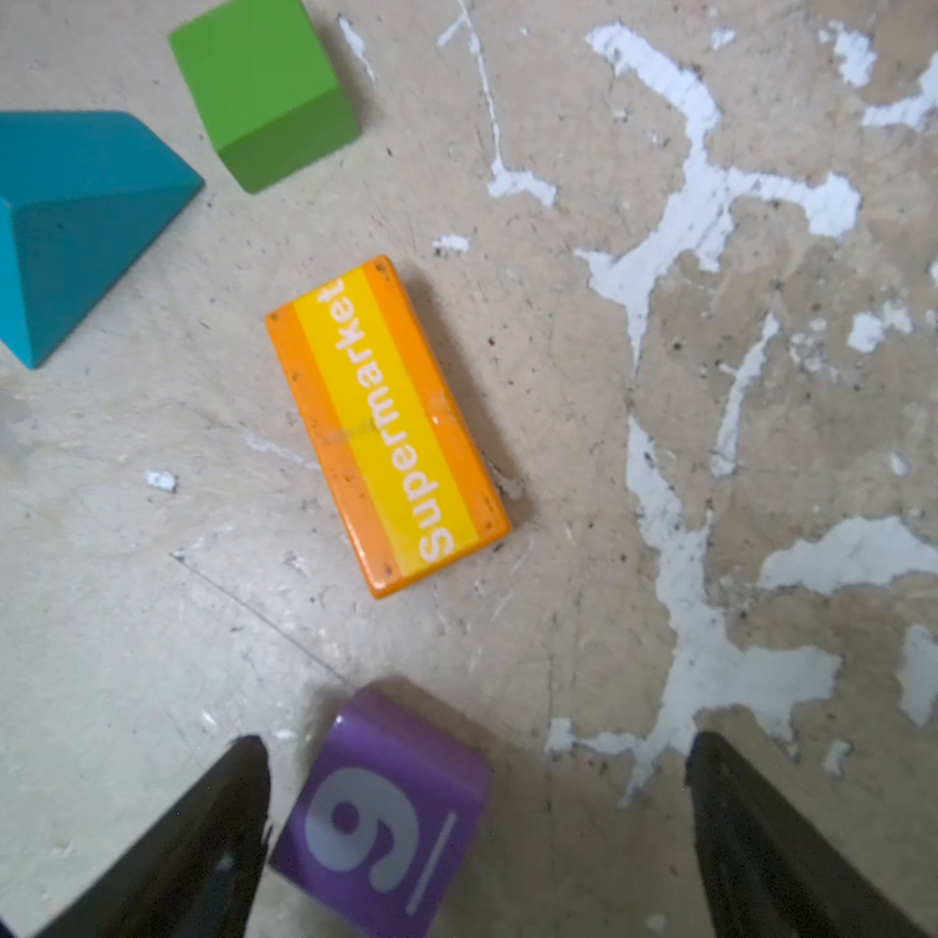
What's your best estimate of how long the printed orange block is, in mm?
~57 mm
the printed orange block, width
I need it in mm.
~28 mm
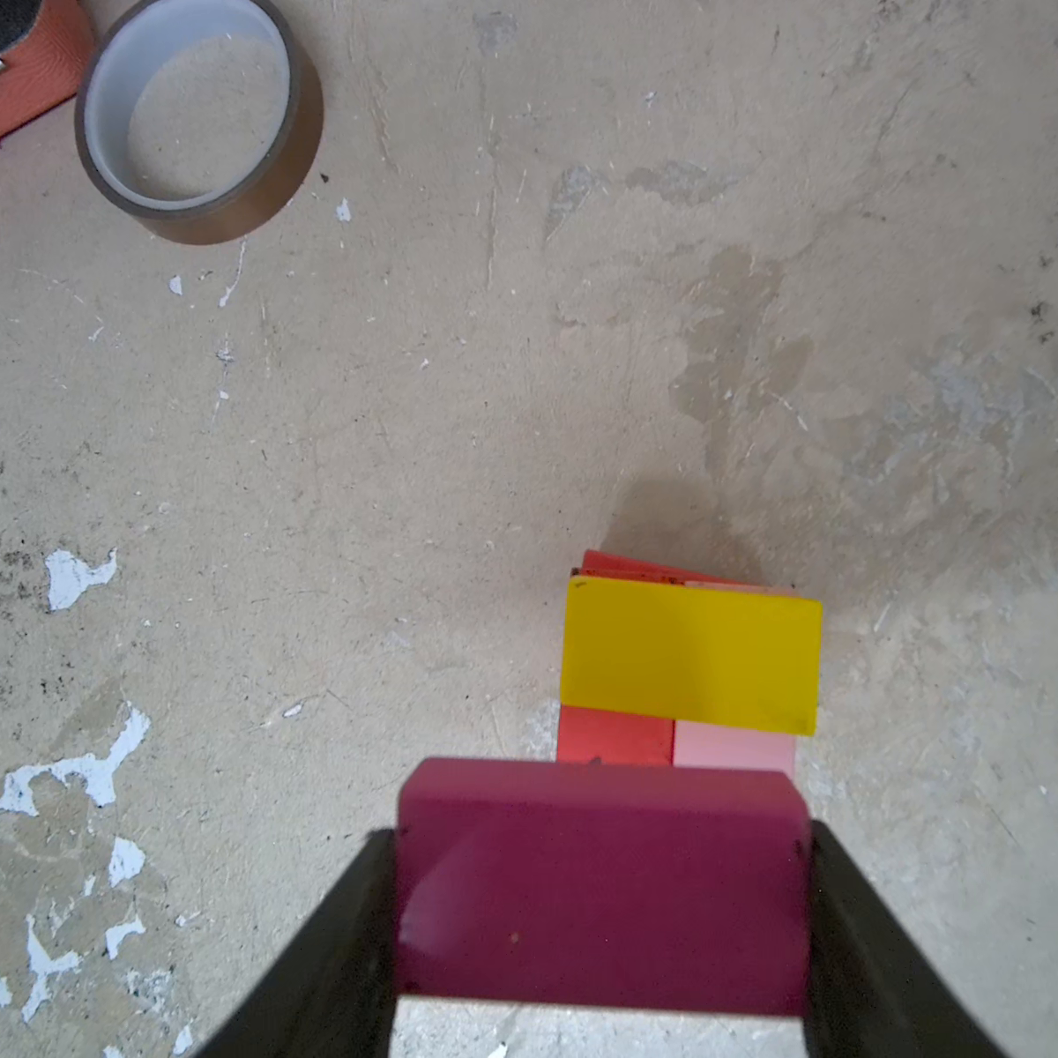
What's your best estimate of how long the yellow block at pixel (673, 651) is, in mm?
~57 mm
